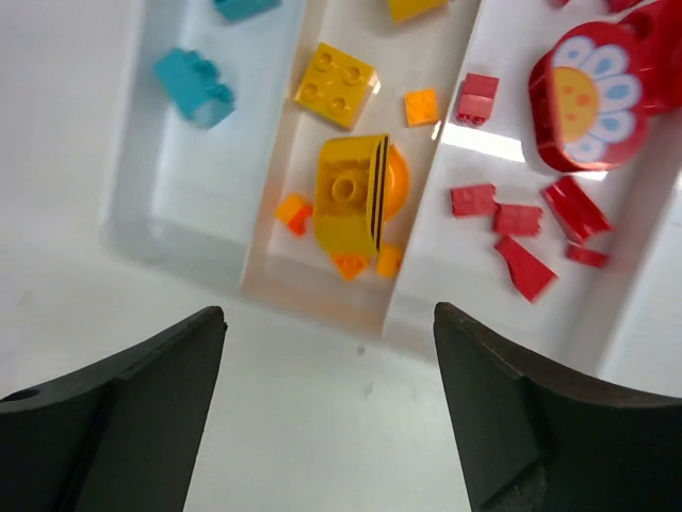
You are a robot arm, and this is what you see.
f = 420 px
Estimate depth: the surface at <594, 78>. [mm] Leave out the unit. 180
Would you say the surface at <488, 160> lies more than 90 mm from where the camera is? Yes.
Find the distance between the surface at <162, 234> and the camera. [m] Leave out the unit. 0.26
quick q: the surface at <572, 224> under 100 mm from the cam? No.
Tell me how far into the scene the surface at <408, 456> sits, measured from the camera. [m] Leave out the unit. 0.27
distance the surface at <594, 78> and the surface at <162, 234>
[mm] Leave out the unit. 243
